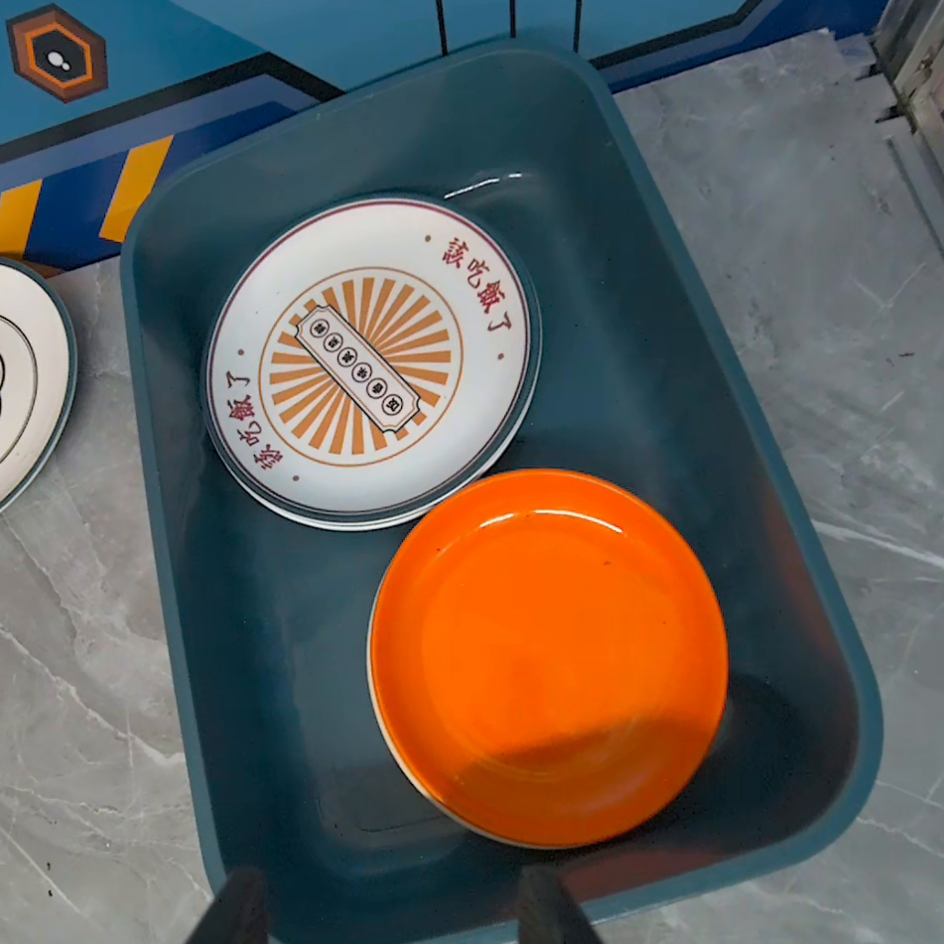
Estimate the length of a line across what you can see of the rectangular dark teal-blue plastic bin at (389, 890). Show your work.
Physical span ≈ 24.9 cm
Edges: (162, 595), (762, 419)
Apparent span = √((762 - 162)² + (595 - 419)²) = 625 px
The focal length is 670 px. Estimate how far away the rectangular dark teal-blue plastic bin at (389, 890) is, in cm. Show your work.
Depth = focal length × physical span / apparent span = 670 × 24.9 / 625 = 26.7 cm
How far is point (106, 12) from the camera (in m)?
0.318
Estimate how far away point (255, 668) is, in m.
0.327
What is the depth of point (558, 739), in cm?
29.2
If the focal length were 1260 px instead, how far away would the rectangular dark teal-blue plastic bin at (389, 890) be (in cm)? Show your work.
Depth = focal length × physical span / apparent span = 1260 × 24.9 / 625 = 50.2 cm
